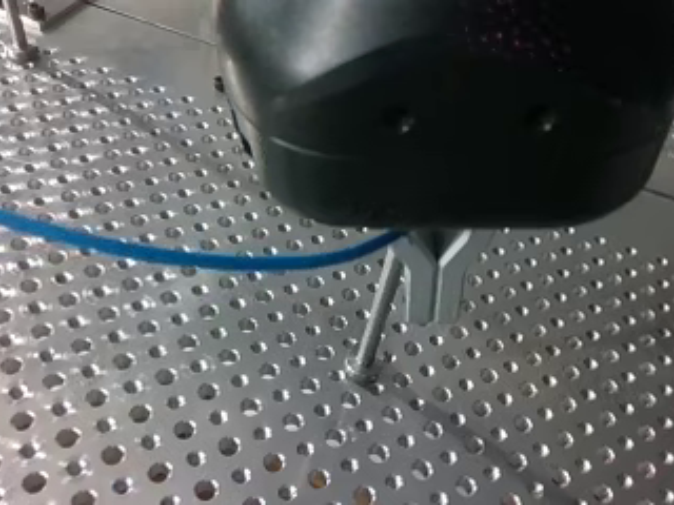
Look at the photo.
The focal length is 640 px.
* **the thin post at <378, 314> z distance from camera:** 27.4 cm
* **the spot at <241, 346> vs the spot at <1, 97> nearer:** the spot at <241, 346>
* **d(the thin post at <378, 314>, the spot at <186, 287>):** 10.5 cm
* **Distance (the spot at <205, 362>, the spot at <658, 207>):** 32.4 cm
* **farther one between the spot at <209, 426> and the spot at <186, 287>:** the spot at <186, 287>
